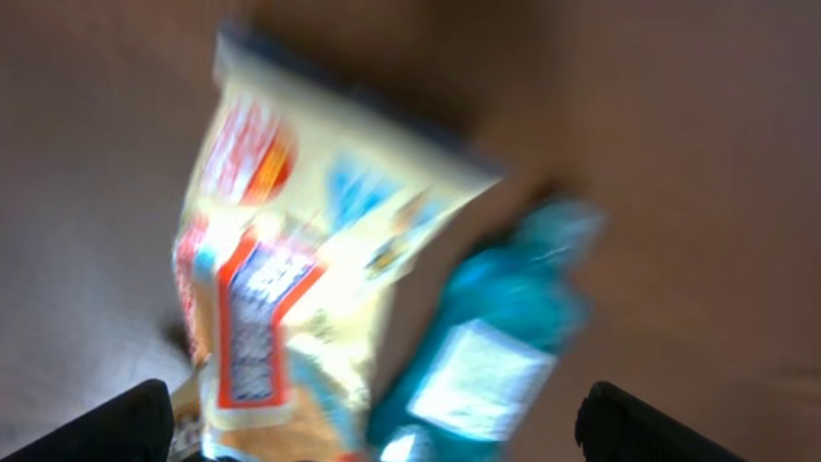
Going sideways, which direction moves the gripper away from the blue mouthwash bottle at pixel (452, 407): right or left?
left

Gripper fingertips to the snack bag at pixel (328, 189), straight line: more than 0.06 meters? True or false?
true

Moving 0.23 meters along the pointing direction, do the gripper's fingertips undershoot the blue mouthwash bottle at pixel (452, 407)? True or false?
false

To reach the snack bag at pixel (328, 189) in this image, which way should the blue mouthwash bottle at pixel (452, 407) go vertically?
up

